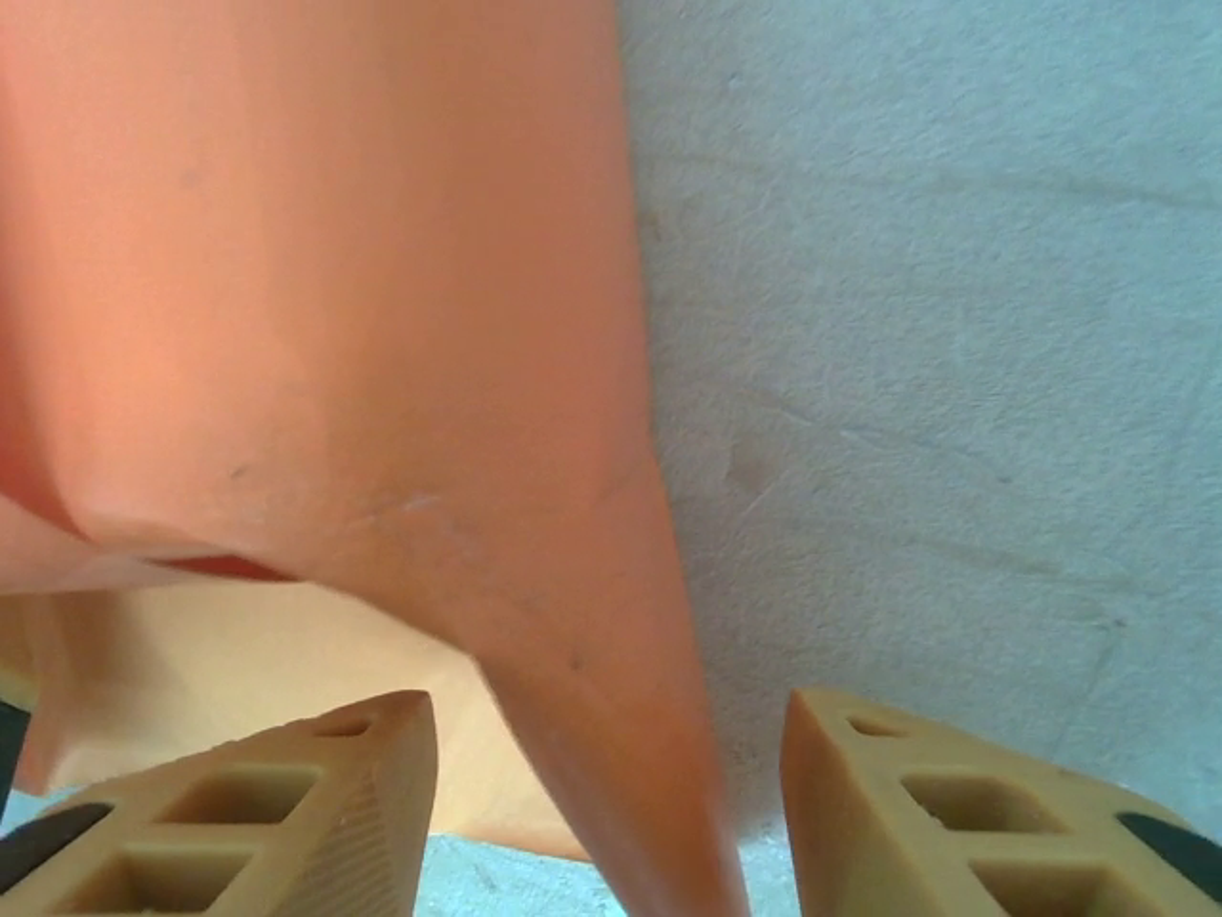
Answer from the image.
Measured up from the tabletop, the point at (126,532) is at 1.6 cm.
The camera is 10.2 cm above the tabletop.
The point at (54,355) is 1.6 cm above the tabletop.
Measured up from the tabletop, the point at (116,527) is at 1.6 cm.
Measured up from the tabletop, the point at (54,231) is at 1.6 cm.
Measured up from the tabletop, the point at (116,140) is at 1.5 cm.
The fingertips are 2.0 cm off the tabletop.
